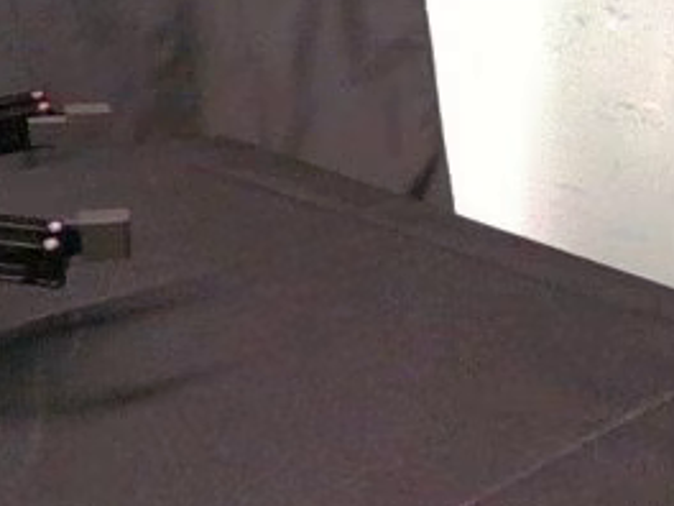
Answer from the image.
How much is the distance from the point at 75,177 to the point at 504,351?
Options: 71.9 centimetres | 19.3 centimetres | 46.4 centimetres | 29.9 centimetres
46.4 centimetres
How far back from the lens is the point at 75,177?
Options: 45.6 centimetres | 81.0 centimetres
81.0 centimetres
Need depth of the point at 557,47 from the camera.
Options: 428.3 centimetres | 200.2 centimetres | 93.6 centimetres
93.6 centimetres
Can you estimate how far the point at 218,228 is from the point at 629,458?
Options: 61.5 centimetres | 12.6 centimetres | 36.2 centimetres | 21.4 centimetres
36.2 centimetres
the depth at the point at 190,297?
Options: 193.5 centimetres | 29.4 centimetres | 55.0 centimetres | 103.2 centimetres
55.0 centimetres
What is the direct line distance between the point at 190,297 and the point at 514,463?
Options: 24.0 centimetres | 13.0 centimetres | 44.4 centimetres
24.0 centimetres
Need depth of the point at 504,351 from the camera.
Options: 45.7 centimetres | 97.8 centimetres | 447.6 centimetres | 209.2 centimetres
45.7 centimetres
